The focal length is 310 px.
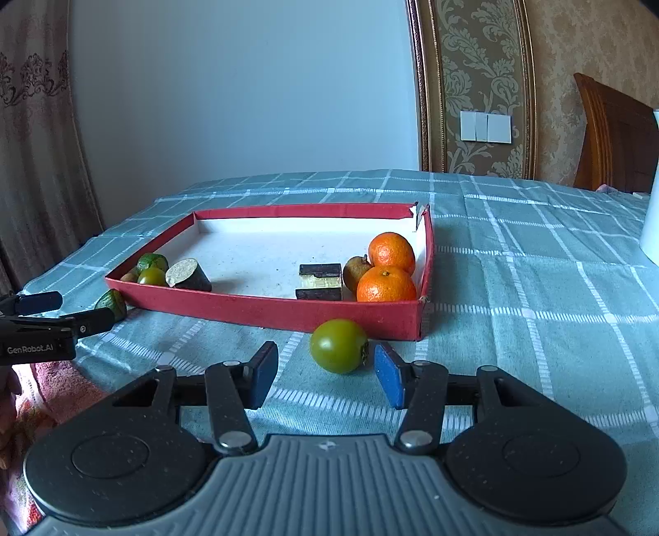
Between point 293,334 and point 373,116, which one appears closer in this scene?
point 293,334

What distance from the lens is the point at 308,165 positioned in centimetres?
90.8

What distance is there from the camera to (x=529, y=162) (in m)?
0.78

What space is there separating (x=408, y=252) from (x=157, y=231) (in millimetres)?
425

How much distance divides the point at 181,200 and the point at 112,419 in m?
0.70

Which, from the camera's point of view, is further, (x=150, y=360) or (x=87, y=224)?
(x=87, y=224)

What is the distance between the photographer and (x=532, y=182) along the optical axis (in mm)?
530

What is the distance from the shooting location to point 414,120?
2.657 ft

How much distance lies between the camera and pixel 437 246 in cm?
32.1

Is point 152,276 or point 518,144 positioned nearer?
point 152,276

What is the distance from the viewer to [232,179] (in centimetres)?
75.9

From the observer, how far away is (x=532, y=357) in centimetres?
17.2

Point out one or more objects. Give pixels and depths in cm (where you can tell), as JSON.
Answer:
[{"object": "small brown fruit", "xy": [355, 272], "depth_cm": 24.7}, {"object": "green tomato", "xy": [339, 345], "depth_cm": 17.6}, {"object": "red box", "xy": [264, 307], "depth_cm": 21.8}, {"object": "wooden headboard", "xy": [614, 136]}]

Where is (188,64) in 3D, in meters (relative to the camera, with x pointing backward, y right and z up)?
(-0.753, -0.448, 0.686)

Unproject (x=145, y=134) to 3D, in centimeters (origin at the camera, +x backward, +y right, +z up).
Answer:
(-86.7, -63.9, 49.6)

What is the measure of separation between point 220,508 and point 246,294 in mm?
249

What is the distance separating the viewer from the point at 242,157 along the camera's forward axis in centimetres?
90.7

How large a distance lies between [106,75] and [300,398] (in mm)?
1271
